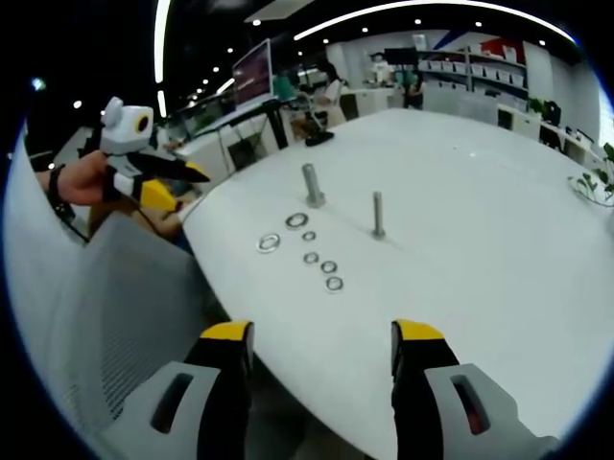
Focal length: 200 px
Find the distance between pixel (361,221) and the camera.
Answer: 27.1 cm
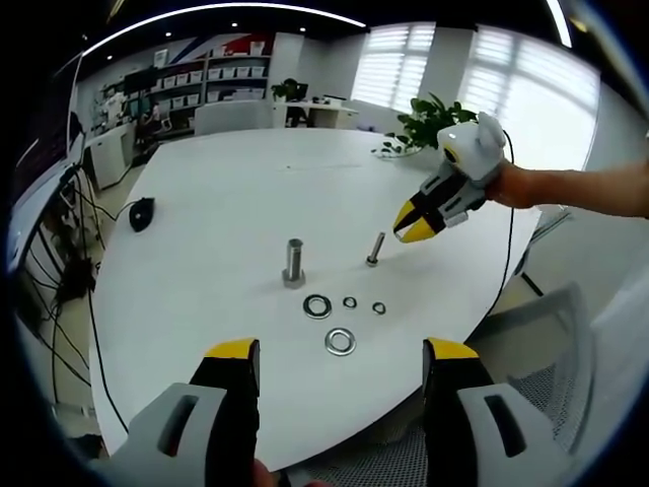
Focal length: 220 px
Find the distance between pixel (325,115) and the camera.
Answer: 277.1 cm
